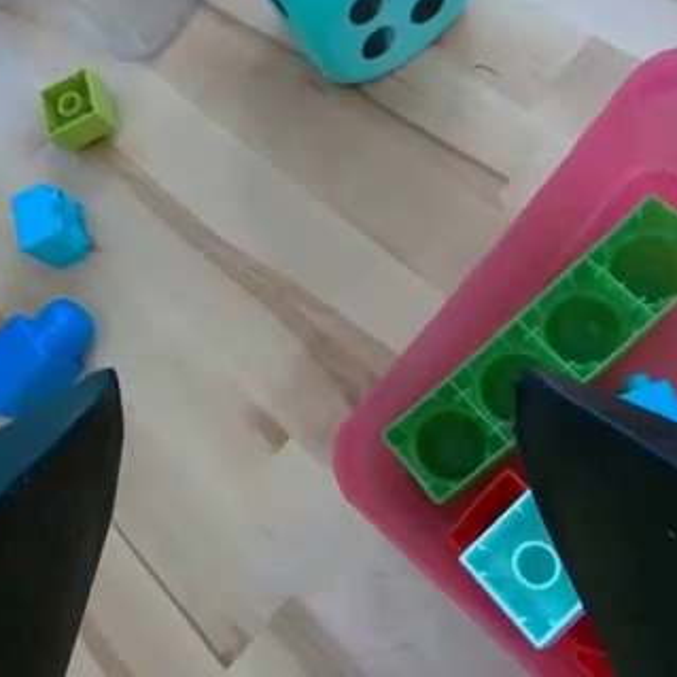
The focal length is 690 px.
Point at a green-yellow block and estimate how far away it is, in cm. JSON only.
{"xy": [75, 100], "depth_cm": 37.2}
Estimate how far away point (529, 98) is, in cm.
30.3
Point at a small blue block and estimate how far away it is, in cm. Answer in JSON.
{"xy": [24, 368], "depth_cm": 31.6}
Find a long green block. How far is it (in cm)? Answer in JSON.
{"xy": [656, 255], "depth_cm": 24.0}
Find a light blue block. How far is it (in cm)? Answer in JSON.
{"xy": [510, 559], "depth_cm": 20.6}
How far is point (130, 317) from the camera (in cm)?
34.2
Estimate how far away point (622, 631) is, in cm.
8.0
